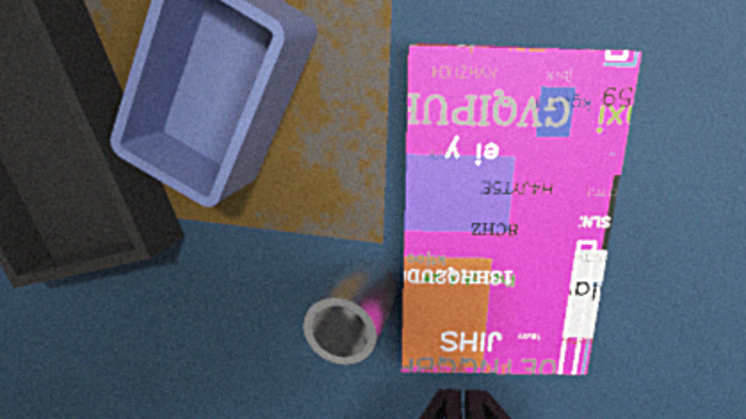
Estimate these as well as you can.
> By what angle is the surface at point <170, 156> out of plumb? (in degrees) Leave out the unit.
0
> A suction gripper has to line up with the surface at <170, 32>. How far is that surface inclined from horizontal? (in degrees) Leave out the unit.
90
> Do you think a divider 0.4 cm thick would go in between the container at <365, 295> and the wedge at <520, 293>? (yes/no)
Yes
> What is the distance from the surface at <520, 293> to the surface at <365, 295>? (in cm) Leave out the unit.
7.5
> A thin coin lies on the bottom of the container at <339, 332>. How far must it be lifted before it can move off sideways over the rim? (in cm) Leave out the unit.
3.9
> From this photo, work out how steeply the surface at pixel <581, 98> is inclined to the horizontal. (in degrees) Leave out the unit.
12
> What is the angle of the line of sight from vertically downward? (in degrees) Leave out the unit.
23
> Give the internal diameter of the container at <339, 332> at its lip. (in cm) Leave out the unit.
2.6
